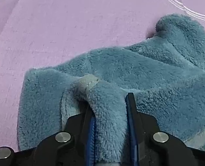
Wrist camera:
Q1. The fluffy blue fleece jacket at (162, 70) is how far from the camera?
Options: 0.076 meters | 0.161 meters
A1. 0.161 meters

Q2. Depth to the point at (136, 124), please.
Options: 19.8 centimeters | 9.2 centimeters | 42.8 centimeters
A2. 9.2 centimeters

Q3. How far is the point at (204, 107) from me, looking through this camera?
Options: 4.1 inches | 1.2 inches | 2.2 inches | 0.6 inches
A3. 4.1 inches

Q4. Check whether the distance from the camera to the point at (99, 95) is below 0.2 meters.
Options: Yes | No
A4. Yes

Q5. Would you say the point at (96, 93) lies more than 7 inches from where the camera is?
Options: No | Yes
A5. No

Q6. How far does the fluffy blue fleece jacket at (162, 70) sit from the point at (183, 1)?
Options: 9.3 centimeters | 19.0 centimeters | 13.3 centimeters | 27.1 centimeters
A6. 19.0 centimeters

